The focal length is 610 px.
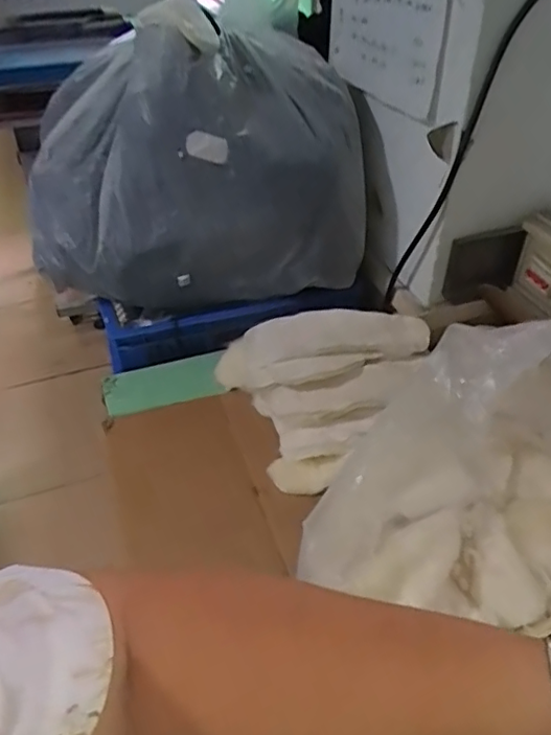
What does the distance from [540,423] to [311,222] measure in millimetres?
490

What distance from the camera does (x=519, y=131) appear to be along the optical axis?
0.893m

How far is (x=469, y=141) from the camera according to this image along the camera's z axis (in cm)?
84.4

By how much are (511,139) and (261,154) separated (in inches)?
14.36

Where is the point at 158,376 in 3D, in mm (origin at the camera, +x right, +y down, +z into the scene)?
(-202, 16, 1056)

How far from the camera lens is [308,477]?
0.857 metres

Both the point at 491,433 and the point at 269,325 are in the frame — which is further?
the point at 269,325

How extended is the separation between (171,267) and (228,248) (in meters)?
0.100

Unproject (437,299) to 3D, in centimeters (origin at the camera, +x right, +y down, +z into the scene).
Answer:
(27.1, -11.3, 102.3)

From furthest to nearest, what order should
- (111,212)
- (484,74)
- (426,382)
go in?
(111,212)
(484,74)
(426,382)

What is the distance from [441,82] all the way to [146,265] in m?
0.508

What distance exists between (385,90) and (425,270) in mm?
294

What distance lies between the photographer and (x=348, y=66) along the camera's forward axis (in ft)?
3.449

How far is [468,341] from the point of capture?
0.556 metres

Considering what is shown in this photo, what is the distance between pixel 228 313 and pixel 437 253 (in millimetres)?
359

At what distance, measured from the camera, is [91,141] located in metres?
0.936

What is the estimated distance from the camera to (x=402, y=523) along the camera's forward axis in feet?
1.996

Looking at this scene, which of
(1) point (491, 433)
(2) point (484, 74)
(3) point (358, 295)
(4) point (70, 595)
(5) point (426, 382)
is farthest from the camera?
(3) point (358, 295)

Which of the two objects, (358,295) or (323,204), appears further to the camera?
(358,295)

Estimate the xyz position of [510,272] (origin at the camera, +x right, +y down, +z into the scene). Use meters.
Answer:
(0.389, -0.158, 1.014)

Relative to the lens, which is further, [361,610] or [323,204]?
[323,204]

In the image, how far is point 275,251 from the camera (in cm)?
98.0

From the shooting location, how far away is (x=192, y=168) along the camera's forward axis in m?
0.865
